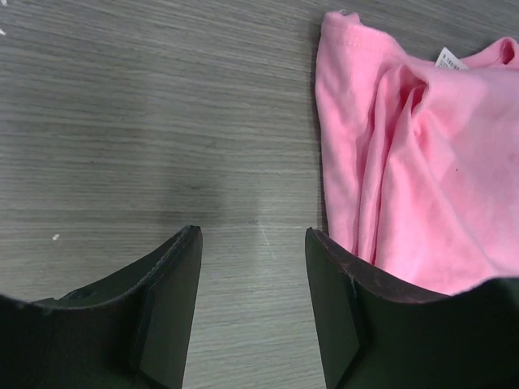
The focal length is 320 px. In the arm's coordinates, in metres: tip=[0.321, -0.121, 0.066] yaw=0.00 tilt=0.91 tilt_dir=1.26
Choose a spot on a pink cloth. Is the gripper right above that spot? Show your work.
Pink cloth: at (420, 137)
Going straight down, the gripper lands at: (223, 223)
Offset right in the image ≈ 0.113 m
Offset up in the image ≈ 0.053 m
Image right, in the arm's axes = (cos(yaw), sin(yaw)) = (cos(0.00), sin(0.00)) = (1.000, 0.000)
Image up, in the arm's axes = (-sin(yaw), cos(yaw)) = (0.000, 1.000)
Move = offset right × image right + offset up × image up = 0.113 × (1.000, 0.000) + 0.053 × (0.000, 1.000) = (0.113, 0.053) m
Target = tip + move = (0.321, -0.121) + (0.113, 0.053) = (0.434, -0.068) m
Distance to move = √(0.113² + 0.053²) = 0.125 m
Lined up (within 0.02 m)? 0.125 ≥ 0.02, so no
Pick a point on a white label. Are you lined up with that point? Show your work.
White label: at (448, 60)
Going straight down, the gripper lands at: (223, 223)
Offset right in the image ≈ 0.180 m
Offset up in the image ≈ 0.123 m
Image right, in the arm's axes = (cos(yaw), sin(yaw)) = (cos(0.00), sin(0.00)) = (1.000, 0.000)
Image up, in the arm's axes = (-sin(yaw), cos(yaw)) = (0.000, 1.000)
Move = offset right × image right + offset up × image up = 0.180 × (1.000, 0.000) + 0.123 × (0.000, 1.000) = (0.180, 0.123) m
Target = tip + move = (0.321, -0.121) + (0.180, 0.123) = (0.501, 0.002) m
Distance to move = √(0.180² + 0.123²) = 0.218 m
Lined up (within 0.02 m)? 0.218 ≥ 0.02, so no
